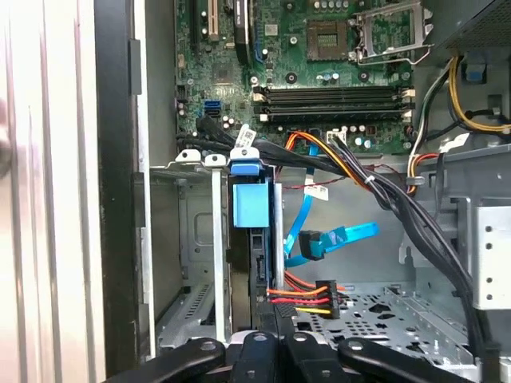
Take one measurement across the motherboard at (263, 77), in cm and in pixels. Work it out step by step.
Real span ≈ 24.2 cm
Edge pixels: (176, 77), (411, 77)
Span in the image = 411 - 176 = 235 px
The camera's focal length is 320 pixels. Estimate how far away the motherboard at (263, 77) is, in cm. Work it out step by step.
Distance from the camera = focal length × real span / span in the image = 320 × 24.2 / 235 = 33.0 cm
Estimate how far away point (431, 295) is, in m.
0.304
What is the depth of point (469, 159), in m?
0.235
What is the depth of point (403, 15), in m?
0.322
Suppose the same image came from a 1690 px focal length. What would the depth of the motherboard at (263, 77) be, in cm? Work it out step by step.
Distance from the camera = focal length × real span / span in the image = 1690 × 24.2 / 235 = 174.0 cm
